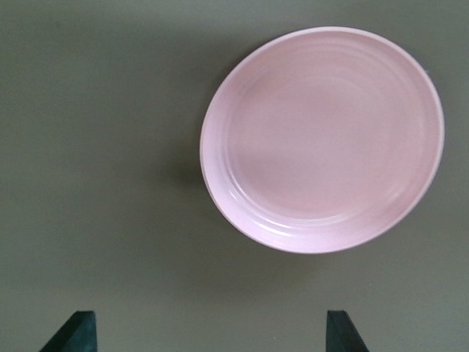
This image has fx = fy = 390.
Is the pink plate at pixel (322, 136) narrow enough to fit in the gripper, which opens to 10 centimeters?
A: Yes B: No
B
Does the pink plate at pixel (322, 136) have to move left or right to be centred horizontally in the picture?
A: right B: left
B
